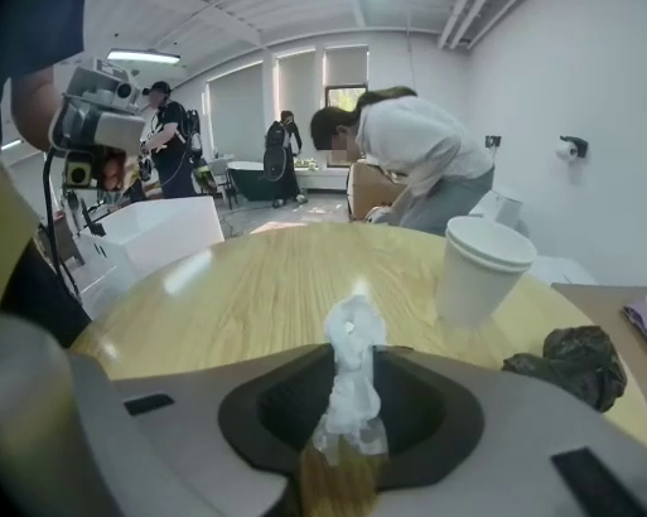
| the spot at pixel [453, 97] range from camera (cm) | 174 |
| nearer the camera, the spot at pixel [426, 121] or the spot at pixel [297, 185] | spot at pixel [426, 121] |
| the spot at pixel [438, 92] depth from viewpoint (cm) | 180 |
